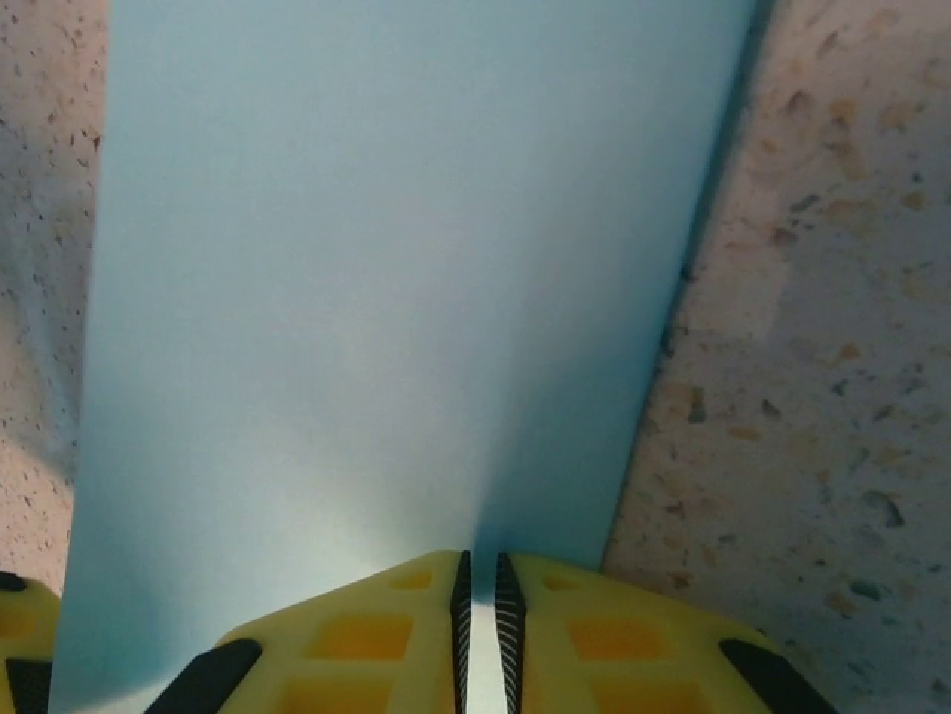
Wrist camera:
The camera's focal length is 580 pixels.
- How much farther forward along the gripper's pointing direction is the thin pale cyan-blue paper sheet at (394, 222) than the fingertips? Report lengths in cm. Leave out the unit.
= 1.7
- How far to the side of the end effector does the thin pale cyan-blue paper sheet lie? Report lengths in cm. Leave out the unit. Positive means right.
= -1.4
- Is moving up or moving down in the wrist cam view what aims the gripper at the thin pale cyan-blue paper sheet?
= up
